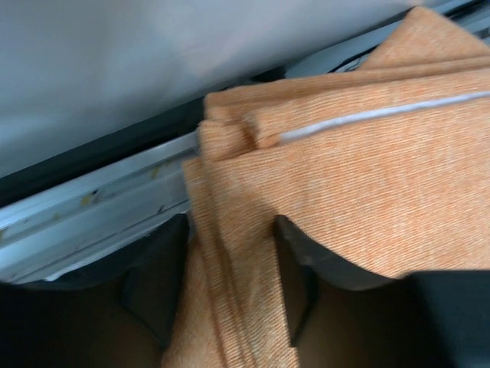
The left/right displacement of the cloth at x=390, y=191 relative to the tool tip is 89 millimeters to the right.
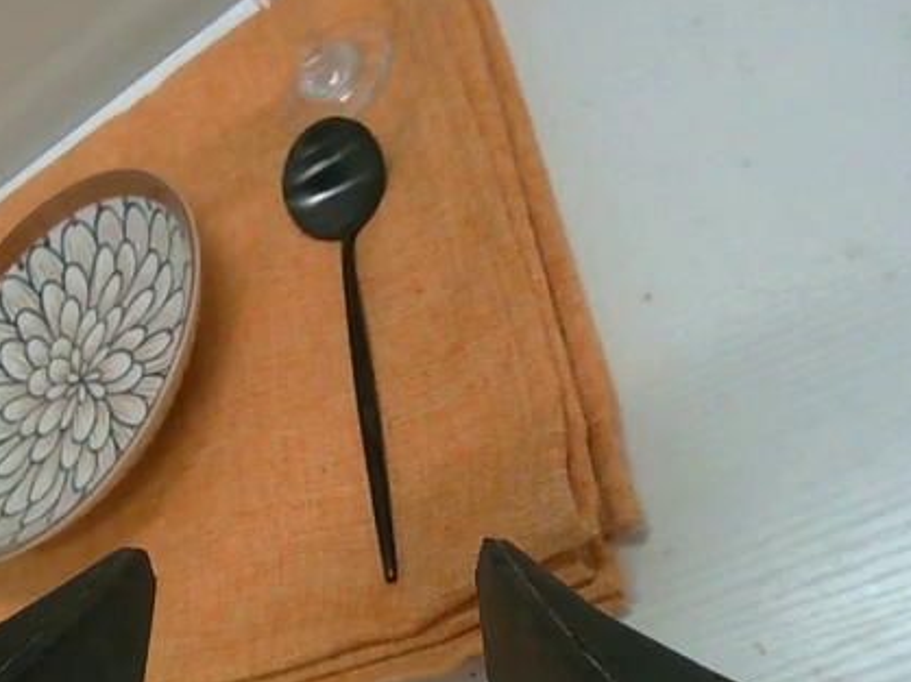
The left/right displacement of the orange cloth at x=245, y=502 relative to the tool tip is 32 millimeters to the left.
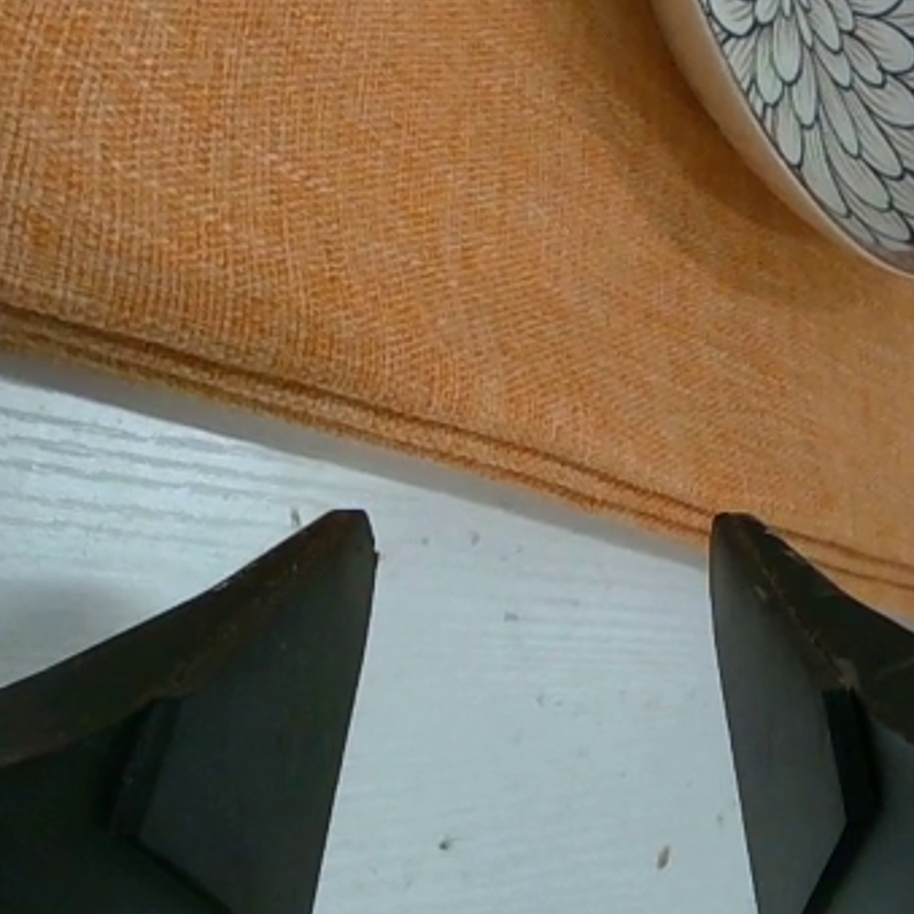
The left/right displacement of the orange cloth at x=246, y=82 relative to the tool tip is 56 millimeters to the left.
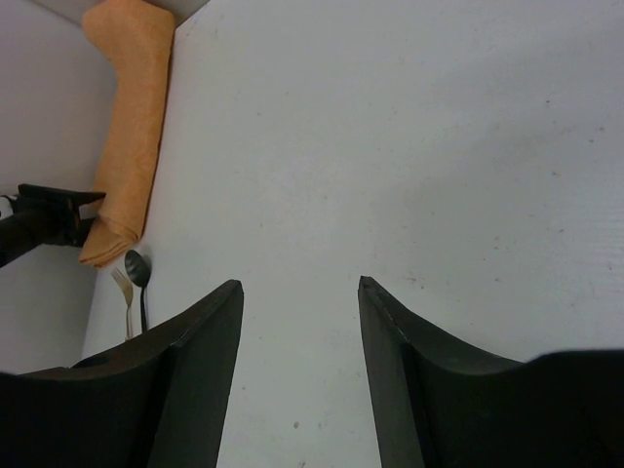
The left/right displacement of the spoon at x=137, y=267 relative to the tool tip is 228 millimeters to the left.
